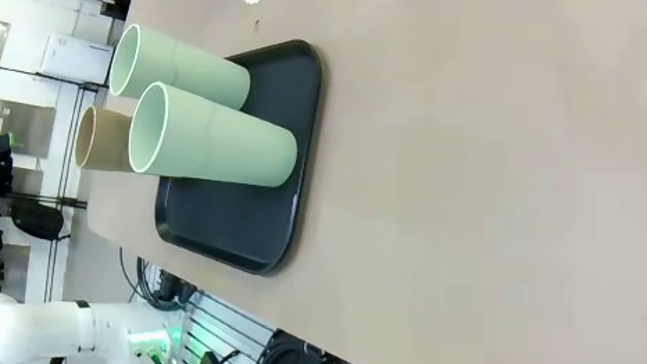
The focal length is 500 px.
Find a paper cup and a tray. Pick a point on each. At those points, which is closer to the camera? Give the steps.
Paper cup: at (188, 135), depth ≈ 43.5 cm
Tray: at (239, 225), depth ≈ 60.1 cm
Depths: 43.5 < 60.1
Closer: paper cup
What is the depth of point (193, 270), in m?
0.68
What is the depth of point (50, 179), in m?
4.07
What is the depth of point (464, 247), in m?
0.37
